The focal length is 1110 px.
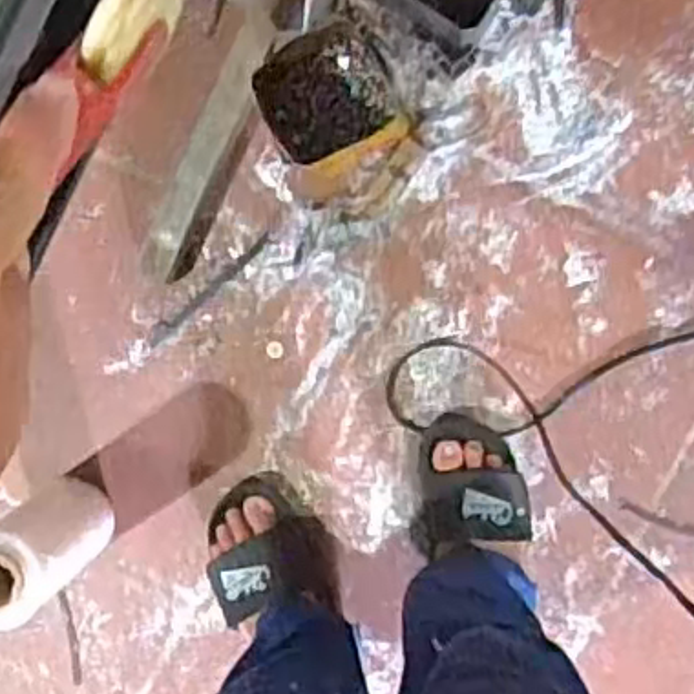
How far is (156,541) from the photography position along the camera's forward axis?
1.271m

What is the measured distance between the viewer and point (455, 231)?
121.9 cm

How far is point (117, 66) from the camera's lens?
343mm

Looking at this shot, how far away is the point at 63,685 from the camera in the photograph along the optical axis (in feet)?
4.255

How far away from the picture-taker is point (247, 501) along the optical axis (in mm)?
1243

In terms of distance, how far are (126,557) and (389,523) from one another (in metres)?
0.304

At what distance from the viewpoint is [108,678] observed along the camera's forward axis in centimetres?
129.7

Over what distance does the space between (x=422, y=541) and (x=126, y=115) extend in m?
0.577

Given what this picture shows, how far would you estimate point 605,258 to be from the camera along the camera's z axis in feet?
3.961

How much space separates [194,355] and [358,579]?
31.4cm

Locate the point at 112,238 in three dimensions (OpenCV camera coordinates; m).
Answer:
(-0.265, -0.123, 1.242)

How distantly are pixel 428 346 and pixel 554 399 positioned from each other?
148 mm

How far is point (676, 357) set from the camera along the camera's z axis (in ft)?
3.973

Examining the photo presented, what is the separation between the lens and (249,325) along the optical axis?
4.084 ft

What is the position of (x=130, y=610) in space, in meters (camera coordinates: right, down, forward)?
(-0.250, 0.303, 1.287)

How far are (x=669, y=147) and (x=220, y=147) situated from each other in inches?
19.14

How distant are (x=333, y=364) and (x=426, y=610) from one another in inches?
11.99

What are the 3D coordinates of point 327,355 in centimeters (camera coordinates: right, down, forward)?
(-2.2, 0.8, 124.1)
